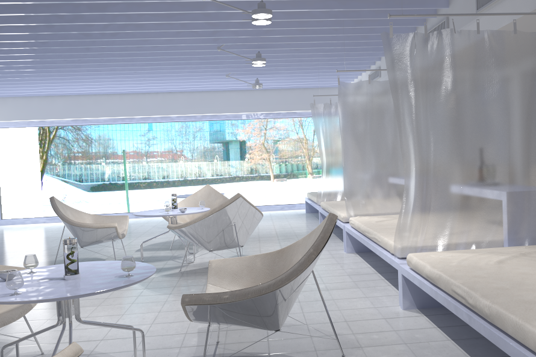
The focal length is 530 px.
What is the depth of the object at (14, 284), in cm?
221.5
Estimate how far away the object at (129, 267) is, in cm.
248.7
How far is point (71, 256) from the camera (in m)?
2.451
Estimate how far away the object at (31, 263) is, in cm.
266.2
